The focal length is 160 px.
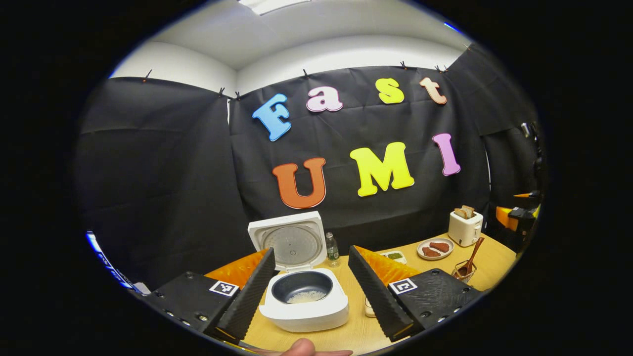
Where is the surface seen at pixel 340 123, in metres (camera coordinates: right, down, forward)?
(0.143, -0.361, 0.835)

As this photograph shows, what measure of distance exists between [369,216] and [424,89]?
99.0 cm

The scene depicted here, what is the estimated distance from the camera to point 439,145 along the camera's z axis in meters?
0.688

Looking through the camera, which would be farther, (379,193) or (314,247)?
(379,193)

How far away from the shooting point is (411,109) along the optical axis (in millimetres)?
722

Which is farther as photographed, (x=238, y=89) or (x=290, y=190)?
(x=238, y=89)

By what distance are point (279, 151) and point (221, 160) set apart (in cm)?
36.1

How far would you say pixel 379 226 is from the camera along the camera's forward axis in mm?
761

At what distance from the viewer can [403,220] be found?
0.745m

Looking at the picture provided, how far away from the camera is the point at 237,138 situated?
3.006 feet

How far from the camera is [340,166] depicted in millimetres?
827

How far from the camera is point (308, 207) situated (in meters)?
0.848

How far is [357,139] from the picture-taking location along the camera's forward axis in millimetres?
810

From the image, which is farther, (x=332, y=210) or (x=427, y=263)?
(x=332, y=210)

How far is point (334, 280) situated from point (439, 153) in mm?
902

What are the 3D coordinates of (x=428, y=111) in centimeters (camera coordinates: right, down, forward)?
(67.9, -47.4, 68.7)

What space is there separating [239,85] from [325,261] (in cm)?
166.8

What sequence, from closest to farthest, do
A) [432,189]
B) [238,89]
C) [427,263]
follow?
[427,263] → [432,189] → [238,89]

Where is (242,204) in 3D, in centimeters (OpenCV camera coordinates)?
(-45.5, 17.3, 89.7)

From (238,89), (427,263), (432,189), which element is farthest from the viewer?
(238,89)

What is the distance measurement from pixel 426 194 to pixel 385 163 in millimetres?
324

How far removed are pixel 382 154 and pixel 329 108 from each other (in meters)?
0.430

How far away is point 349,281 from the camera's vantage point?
49.0 centimetres
